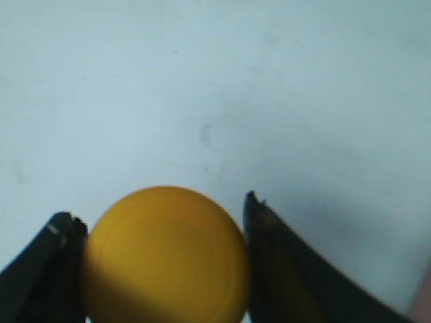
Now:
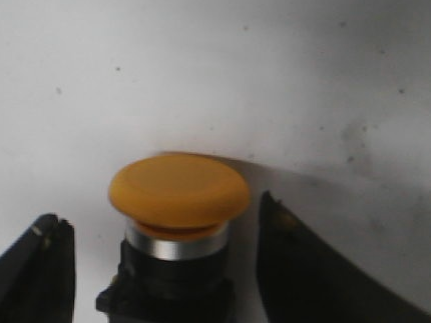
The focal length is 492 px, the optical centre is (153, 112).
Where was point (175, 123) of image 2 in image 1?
[132, 107]
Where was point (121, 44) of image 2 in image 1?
[120, 67]
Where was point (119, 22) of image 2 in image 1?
[122, 57]
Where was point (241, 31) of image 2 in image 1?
[170, 76]
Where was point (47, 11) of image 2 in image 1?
[92, 43]
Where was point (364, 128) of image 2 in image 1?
[207, 128]
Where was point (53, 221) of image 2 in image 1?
on the gripper
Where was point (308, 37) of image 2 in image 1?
[195, 86]
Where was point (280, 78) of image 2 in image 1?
[180, 99]
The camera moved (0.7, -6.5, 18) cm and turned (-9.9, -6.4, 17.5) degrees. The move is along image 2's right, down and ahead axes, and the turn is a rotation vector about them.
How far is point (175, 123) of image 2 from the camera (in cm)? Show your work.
Match in image 1: (132, 107)
Lens distortion: small
With the camera's turn undone = (132, 107) rotated by (9.9, 6.4, -17.5) degrees = (173, 20)
Disparity in y = 20 - 123 = -103 px
Pixels from centre = 20 - 112 = -92 px
Depth = (focal length * move down - pixels from centre * move ahead) / disparity = (492 * (-6.5) - (-92) * 18) / (-103) = (-3198 - (-1656)) / (-103) = -1542 / (-103) = 15.0 cm
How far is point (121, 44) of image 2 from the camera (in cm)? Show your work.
Match in image 1: (120, 67)
Lens distortion: small
With the camera's turn undone = (120, 67) rotated by (9.9, 6.4, -17.5) degrees = (149, -15)
Disparity in y = -15 - 44 = -59 px
Pixels from centre = -15 - 112 = -127 px
Depth = (focal length * move down - pixels from centre * move ahead) / disparity = (492 * (-6.5) - (-127) * 18) / (-59) = (-3198 - (-2286)) / (-59) = -912 / (-59) = 15.5 cm
